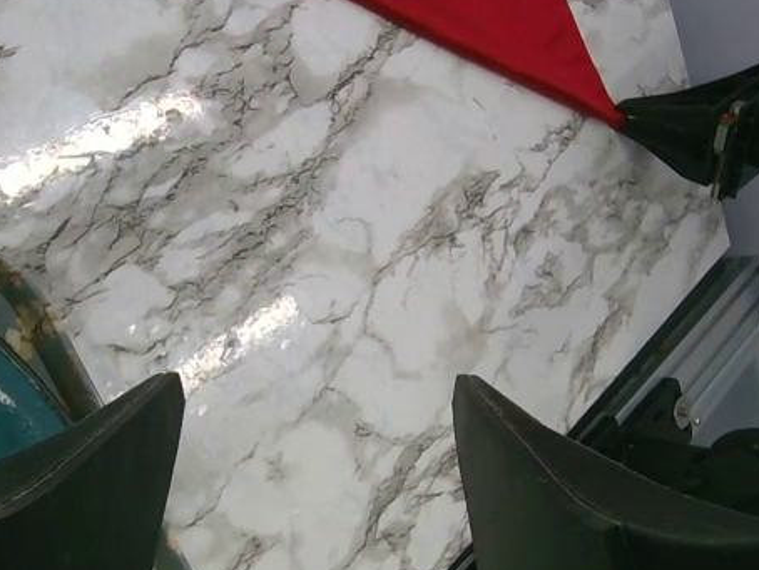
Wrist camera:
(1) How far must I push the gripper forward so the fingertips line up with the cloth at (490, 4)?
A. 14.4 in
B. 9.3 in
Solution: A
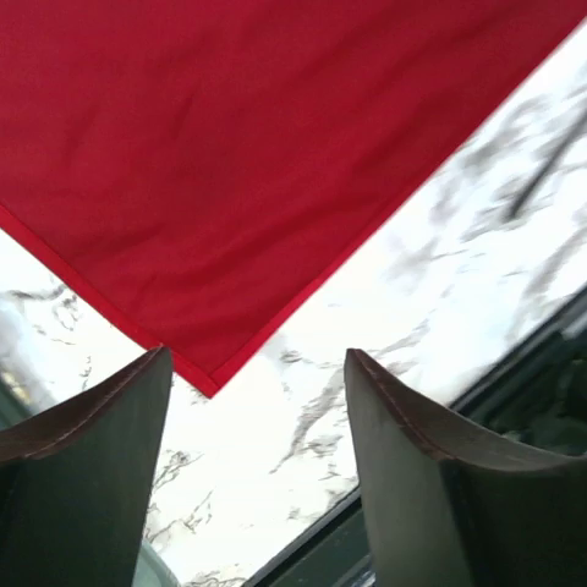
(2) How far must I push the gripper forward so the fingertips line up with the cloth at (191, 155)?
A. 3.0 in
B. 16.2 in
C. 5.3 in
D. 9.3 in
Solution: C
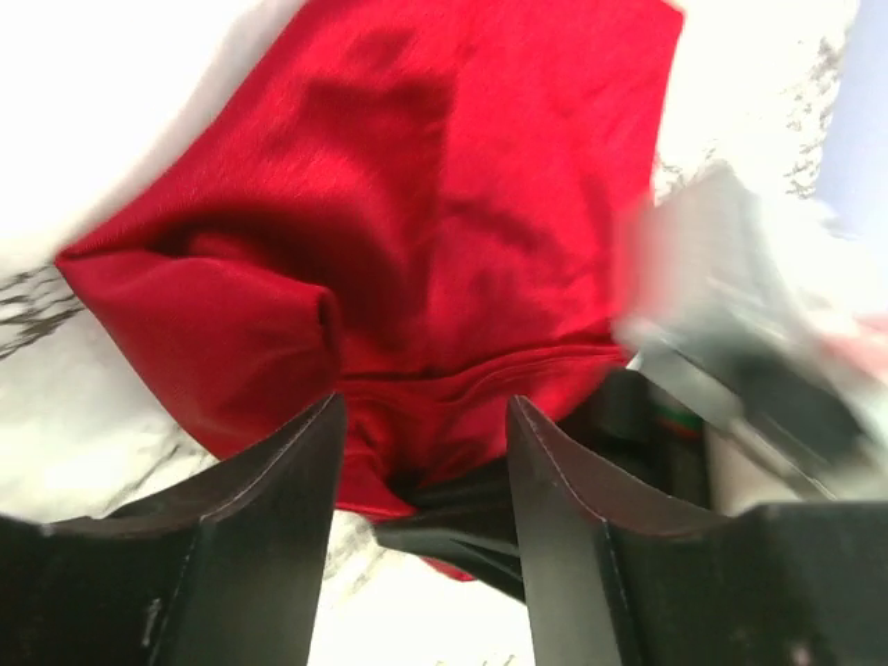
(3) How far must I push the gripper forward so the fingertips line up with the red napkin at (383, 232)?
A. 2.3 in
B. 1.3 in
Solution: A
